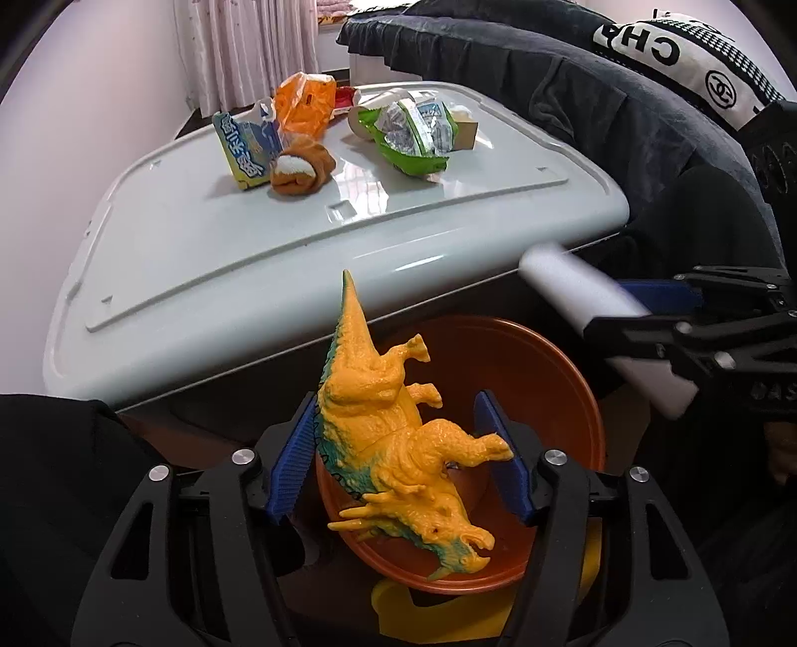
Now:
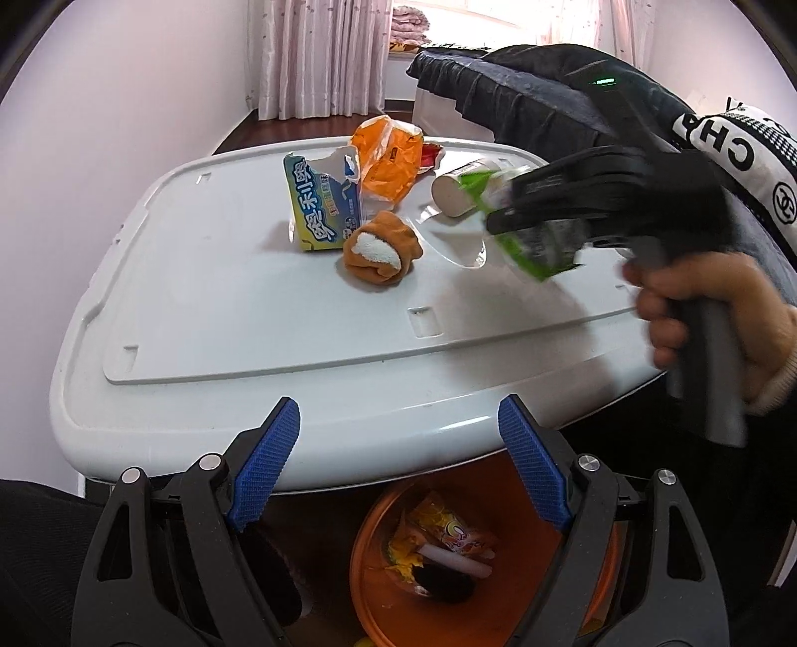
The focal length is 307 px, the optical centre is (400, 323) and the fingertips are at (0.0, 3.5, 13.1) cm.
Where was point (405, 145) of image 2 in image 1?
[318, 91]
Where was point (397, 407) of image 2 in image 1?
[317, 274]
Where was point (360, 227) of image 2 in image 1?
[280, 154]
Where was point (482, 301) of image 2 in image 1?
[392, 189]
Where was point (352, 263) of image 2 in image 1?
[277, 183]
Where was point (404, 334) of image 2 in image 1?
[323, 222]
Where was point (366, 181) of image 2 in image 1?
[287, 124]
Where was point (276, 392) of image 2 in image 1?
[220, 288]
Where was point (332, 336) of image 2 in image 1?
[264, 237]
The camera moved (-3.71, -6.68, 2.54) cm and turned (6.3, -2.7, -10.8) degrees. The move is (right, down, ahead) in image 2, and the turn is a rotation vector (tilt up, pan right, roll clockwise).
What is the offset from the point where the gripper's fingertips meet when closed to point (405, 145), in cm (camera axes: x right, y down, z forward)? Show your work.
Match in image 1: (318, 91)
Lens distortion: too large to triangulate
Depth ≈ 27.9 cm
Right of the camera ≈ 0.5 cm
Down from the camera ≈ -18.4 cm
From the fingertips = (right, down, depth) − fingertips = (0.5, -18.4, 27.9) − (0.0, 3.5, 13.1) = (0.5, -21.9, 14.8) cm
If I closed now, would that point be between the fingertips? no
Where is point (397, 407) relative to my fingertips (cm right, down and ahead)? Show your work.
Match in image 1: (317, 274)
Lens distortion: small
Without the rotation = (317, 274) rotated by (-6.3, 2.7, 10.8) degrees = (341, 295)
Disparity in y = 295 − 407 = -112 px
Pixels from centre = 295 − 323 = -28 px
Depth = (focal length × move down − pixels from centre × move ahead) ÷ disparity = (307 × (-6.68) − (-28) × 2.54) ÷ (-112) = (-2050.76 − (-71.12)) ÷ (-112) = -1979.64 ÷ (-112) = 17.7 cm
Right of the camera ≈ -0.2 cm
Down from the camera ≈ 5.0 cm
From the fingertips = (right, down, depth) − fingertips = (-0.2, 5.0, 17.7) − (0.0, 3.5, 13.1) = (-0.2, 1.5, 4.6) cm
If I closed now, would that point be between the fingertips? no
